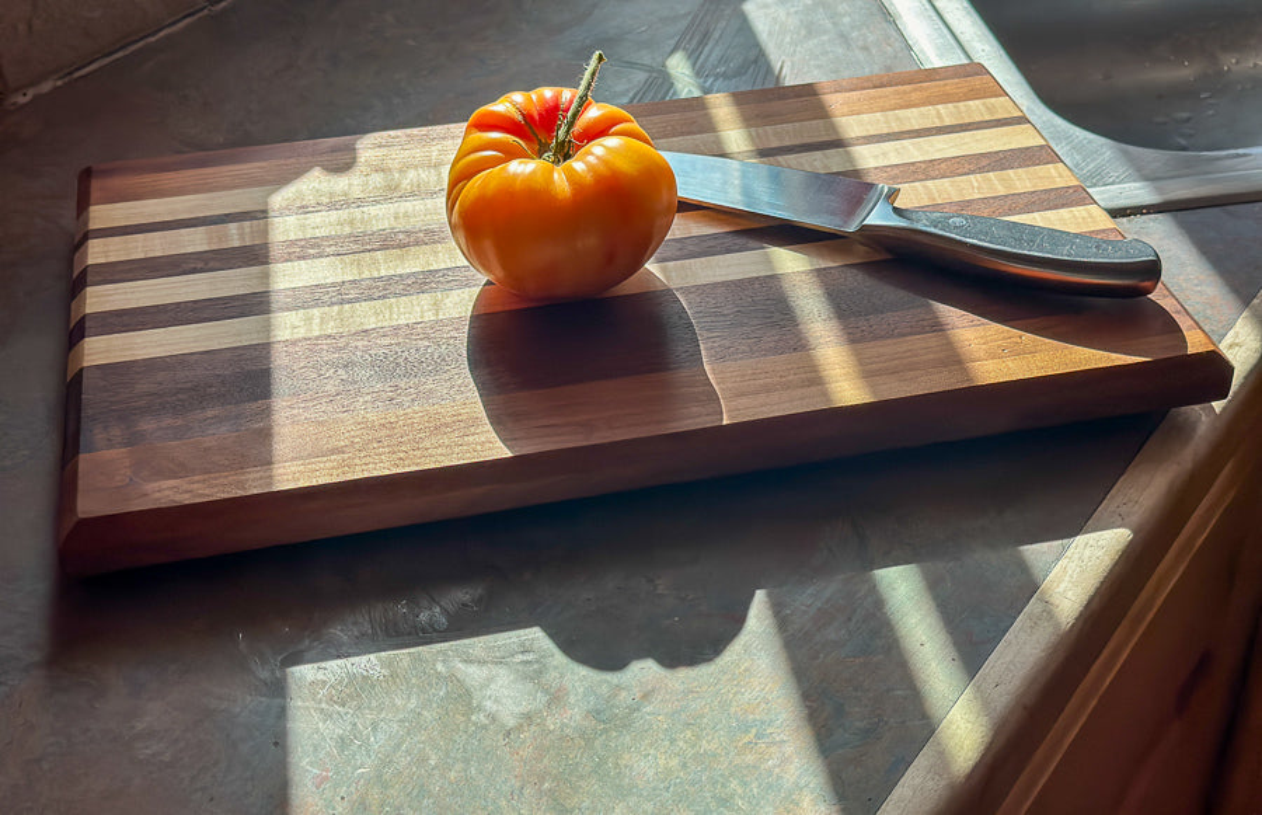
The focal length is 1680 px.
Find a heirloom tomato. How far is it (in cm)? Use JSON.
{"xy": [557, 192], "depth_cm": 58.5}
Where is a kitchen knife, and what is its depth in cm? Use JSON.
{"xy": [919, 226], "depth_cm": 63.9}
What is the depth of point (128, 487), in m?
0.566
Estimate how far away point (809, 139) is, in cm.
71.4
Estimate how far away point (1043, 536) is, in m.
0.584
